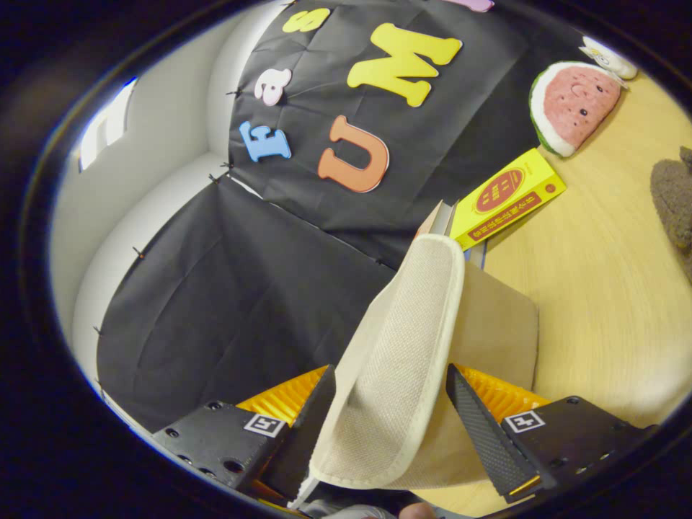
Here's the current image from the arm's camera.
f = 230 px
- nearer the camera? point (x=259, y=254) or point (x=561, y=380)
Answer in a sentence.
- Point (x=561, y=380) sits closer.
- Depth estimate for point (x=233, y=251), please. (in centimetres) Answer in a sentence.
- The depth is 114.4 centimetres.
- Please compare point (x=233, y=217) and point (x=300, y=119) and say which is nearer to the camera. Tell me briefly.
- Point (x=300, y=119), I think.
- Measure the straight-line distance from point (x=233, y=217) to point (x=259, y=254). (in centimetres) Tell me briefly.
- 34.8 centimetres
